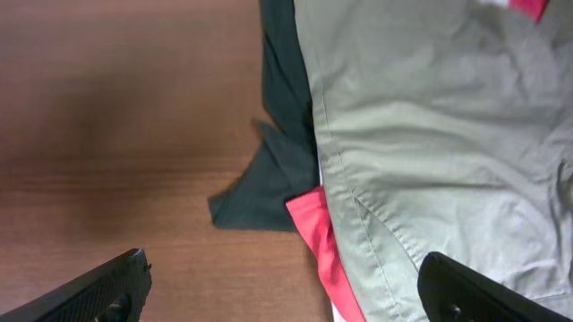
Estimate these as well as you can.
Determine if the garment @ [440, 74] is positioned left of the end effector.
No
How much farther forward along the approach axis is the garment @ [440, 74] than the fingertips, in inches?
11.8
